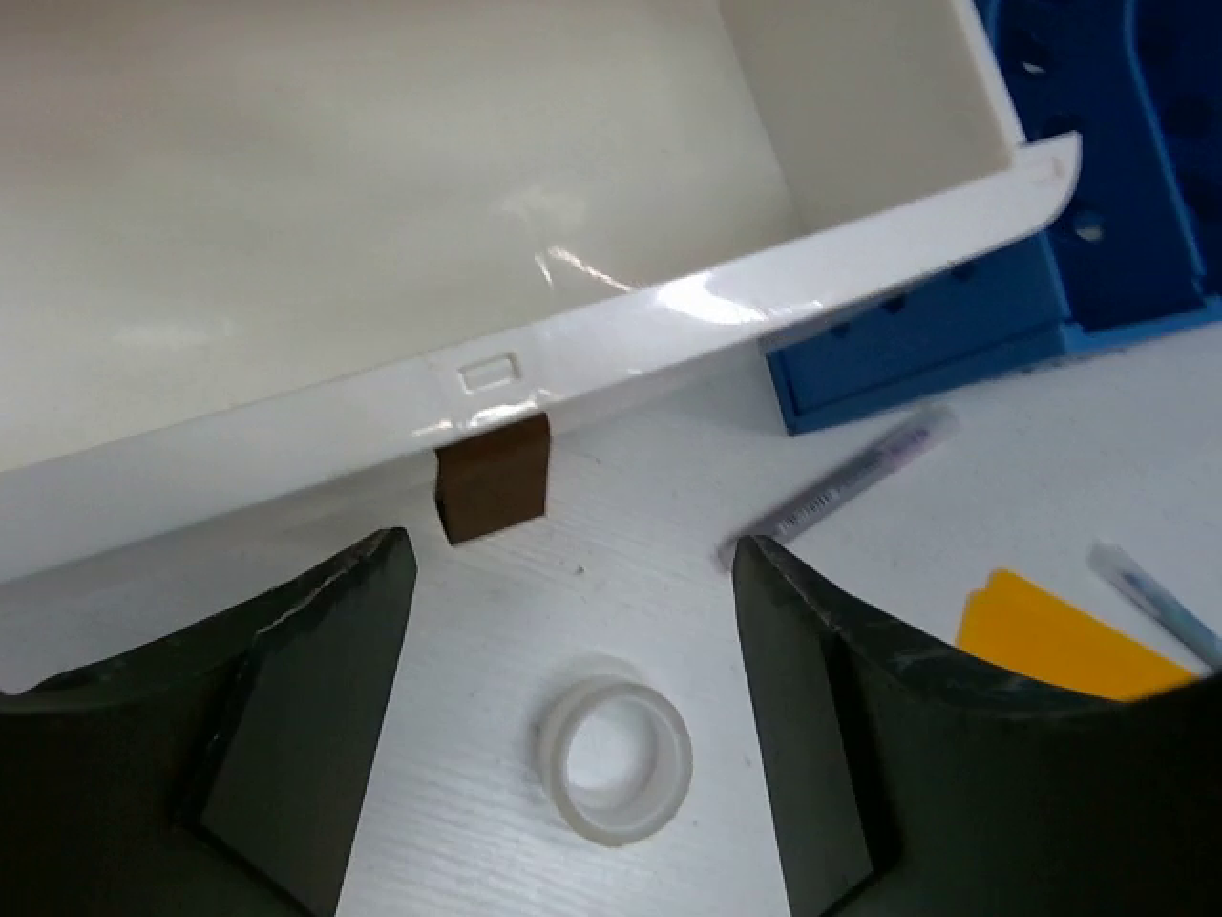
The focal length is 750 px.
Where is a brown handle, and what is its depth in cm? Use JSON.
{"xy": [493, 480], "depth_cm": 13.3}
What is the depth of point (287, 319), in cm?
17.6
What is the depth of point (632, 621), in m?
0.270
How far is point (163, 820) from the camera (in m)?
0.067
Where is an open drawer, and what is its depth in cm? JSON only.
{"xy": [384, 230], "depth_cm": 18.4}
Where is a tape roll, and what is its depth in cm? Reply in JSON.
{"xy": [611, 751], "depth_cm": 26.0}
